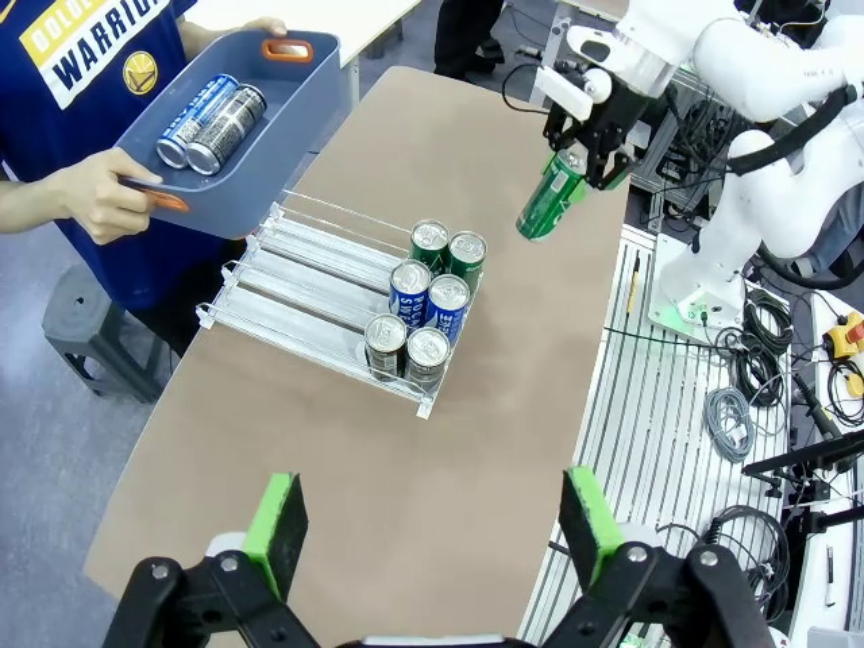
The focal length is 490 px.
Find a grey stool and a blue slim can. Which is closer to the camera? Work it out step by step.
Grey stool: pixel (83, 320), depth ≈ 116.0 cm
Blue slim can: pixel (409, 277), depth ≈ 60.8 cm
Compare the depths: 60.8 < 116.0
Closer: blue slim can
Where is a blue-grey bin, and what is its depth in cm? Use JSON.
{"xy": [226, 203], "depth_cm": 44.6}
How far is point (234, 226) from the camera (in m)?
0.477
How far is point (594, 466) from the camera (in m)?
0.802
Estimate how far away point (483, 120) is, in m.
0.962
